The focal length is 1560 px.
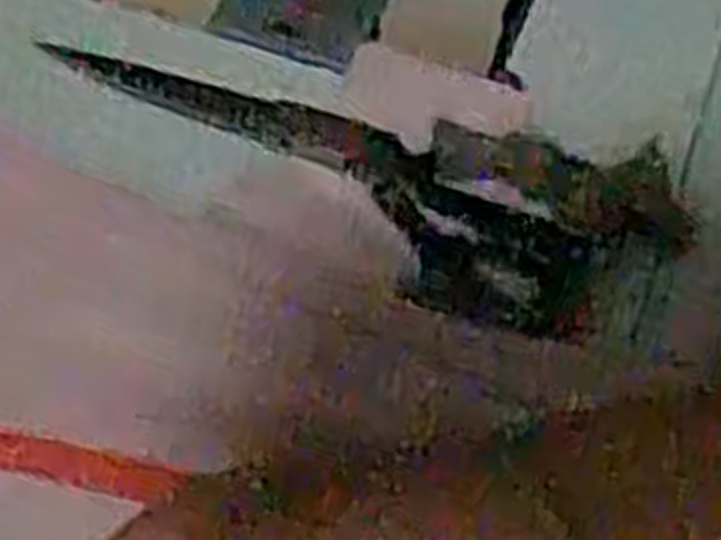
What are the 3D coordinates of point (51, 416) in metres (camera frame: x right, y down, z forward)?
(-0.101, 0.048, 0.517)

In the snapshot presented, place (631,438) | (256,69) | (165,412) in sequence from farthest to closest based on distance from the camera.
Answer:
(256,69)
(165,412)
(631,438)

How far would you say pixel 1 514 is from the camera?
0.502 metres

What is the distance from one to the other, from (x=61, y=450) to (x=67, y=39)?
193 mm

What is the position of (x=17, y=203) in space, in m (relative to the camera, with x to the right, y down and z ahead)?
(-0.116, -0.022, 0.537)

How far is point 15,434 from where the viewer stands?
51.6 cm

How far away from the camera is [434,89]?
61.1cm

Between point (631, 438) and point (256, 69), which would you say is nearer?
point (631, 438)

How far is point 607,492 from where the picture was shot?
0.447 m

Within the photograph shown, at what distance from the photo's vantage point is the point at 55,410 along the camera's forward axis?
518 mm

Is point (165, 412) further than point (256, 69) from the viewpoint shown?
No

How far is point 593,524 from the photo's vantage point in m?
0.444

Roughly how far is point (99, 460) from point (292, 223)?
0.119 metres

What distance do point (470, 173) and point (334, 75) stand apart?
0.235 ft

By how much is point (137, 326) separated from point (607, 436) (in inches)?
6.43

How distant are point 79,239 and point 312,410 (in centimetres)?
10.0

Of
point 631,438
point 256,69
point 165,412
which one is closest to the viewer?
point 631,438

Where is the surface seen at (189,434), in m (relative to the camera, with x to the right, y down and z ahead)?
(-0.055, 0.053, 0.508)

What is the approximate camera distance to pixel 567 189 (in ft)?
1.868

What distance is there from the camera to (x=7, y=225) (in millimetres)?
535

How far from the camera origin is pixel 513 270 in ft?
1.819

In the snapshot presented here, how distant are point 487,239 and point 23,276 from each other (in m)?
0.162
